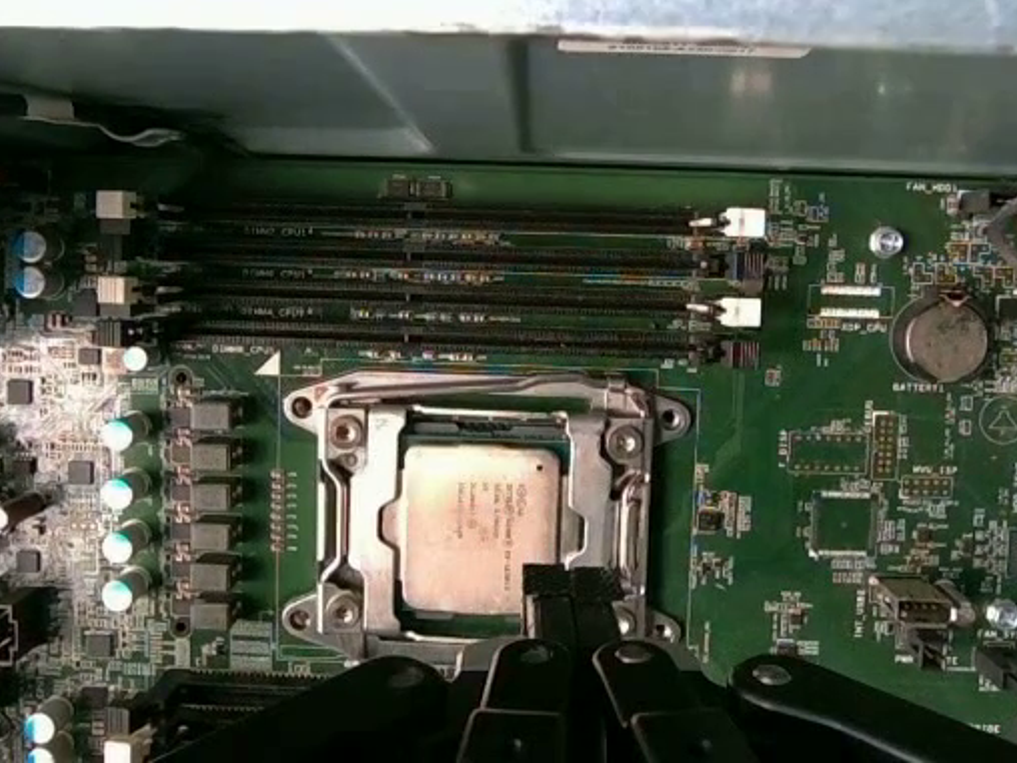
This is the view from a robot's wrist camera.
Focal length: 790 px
Input: Find the depth of the cover.
Output: 19.7 cm
Input: will need to grip the coin battery, how wide is it
Output: 2.3 cm
Input: What distance separates the cpu from the camera?
Output: 19.6 cm
